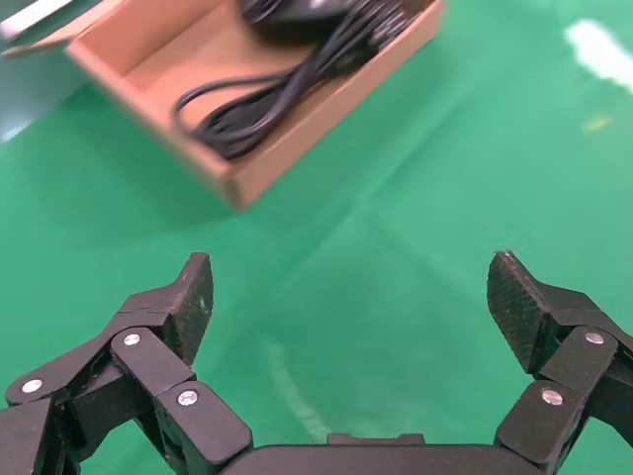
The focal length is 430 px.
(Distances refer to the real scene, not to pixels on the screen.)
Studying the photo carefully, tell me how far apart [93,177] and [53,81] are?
0.107 meters

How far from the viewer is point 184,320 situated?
0.408 feet

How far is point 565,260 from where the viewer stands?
0.302m

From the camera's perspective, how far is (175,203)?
1.078 ft

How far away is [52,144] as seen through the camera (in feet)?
1.154

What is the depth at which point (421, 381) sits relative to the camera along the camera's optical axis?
277 millimetres

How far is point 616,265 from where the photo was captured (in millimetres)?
299

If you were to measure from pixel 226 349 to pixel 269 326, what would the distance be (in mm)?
32

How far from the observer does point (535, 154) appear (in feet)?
1.090

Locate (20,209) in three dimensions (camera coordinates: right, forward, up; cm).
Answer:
(-22.7, 33.2, 2.2)

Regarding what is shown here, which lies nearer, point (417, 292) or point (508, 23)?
point (417, 292)

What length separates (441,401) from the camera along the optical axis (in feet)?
0.893

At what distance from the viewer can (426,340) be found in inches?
11.27

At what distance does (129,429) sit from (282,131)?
0.235m

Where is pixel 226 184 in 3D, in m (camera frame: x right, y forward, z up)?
(-0.060, 0.292, 0.036)

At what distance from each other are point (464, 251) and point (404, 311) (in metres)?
0.063

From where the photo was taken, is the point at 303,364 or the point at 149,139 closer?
the point at 303,364

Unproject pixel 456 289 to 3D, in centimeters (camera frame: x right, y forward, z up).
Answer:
(9.8, 29.8, -3.6)

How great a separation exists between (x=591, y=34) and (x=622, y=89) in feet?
0.198

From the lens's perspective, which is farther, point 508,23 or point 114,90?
point 508,23
